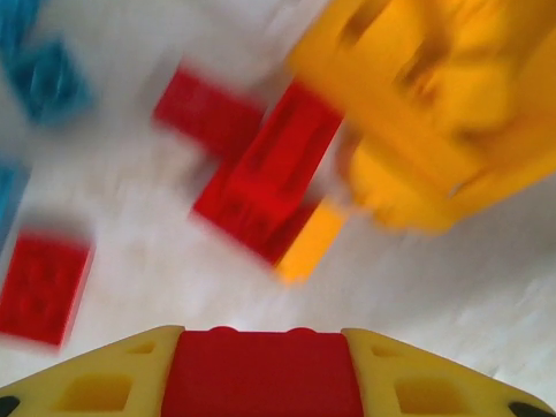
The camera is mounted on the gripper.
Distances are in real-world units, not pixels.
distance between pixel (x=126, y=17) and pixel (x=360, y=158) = 14.0 cm
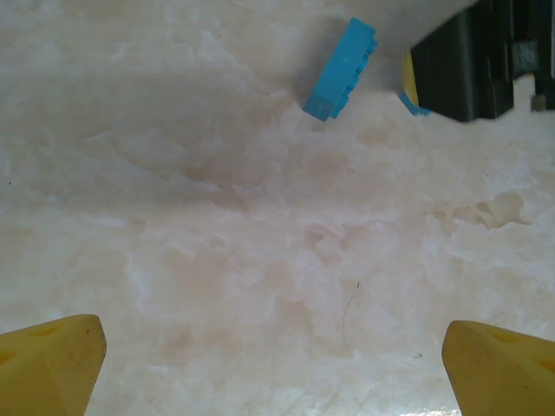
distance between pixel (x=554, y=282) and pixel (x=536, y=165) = 9.2 cm
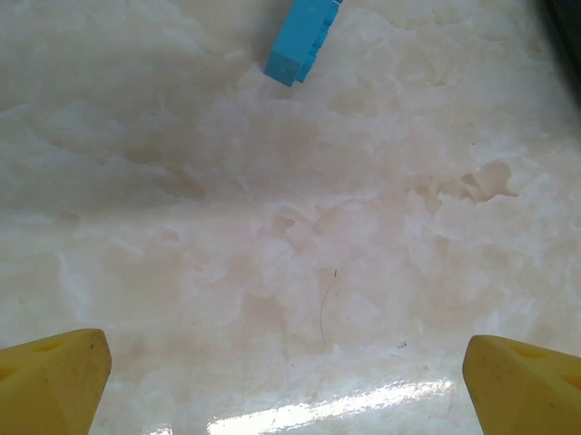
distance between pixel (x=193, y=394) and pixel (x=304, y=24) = 21.8 cm
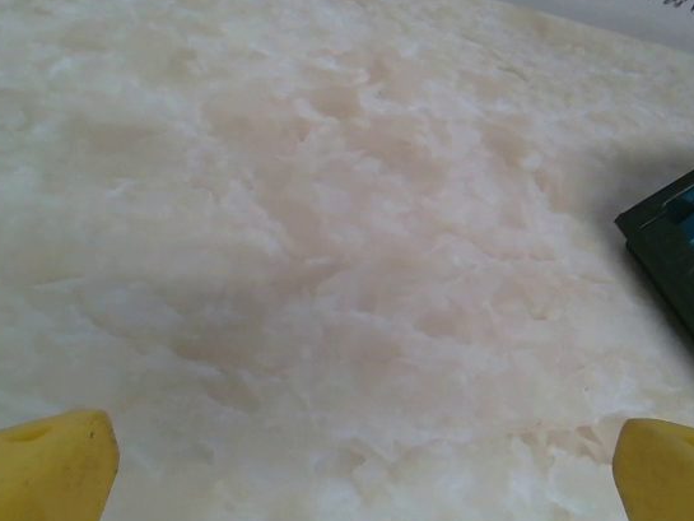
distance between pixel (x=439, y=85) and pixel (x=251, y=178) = 18.5 cm
